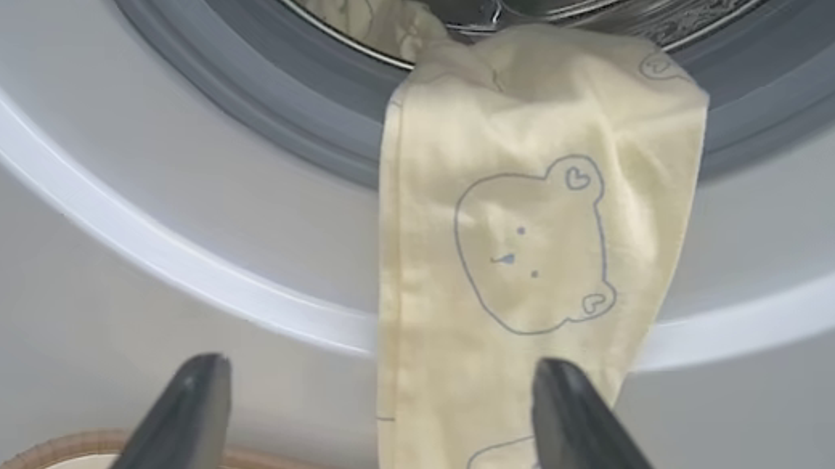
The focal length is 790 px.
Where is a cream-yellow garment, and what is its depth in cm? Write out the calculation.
Pixel: (541, 143)
Edge pixels: (381, 278), (652, 319)
Size in pixels = √((652 − 381)² + (319 − 278)²) = 274 px
Actual size ≈ 11.1 cm
Distance from the camera = focal length × actual size ÷ size in pixels = 790 × 11.1 ÷ 274 = 32.0 cm
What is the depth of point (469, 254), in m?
0.309
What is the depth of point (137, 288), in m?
0.335
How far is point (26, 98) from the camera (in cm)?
29.6
